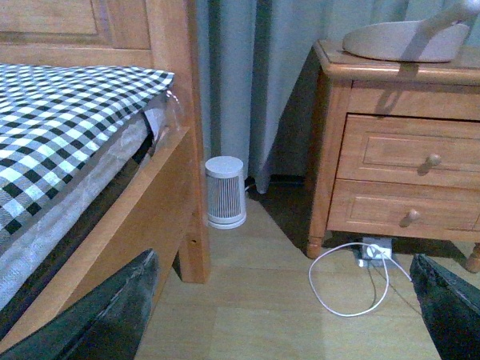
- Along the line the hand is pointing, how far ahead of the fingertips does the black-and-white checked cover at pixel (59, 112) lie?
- 8.7 inches
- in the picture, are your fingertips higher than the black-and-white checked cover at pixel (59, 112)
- no
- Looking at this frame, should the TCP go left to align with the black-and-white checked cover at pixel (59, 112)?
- yes
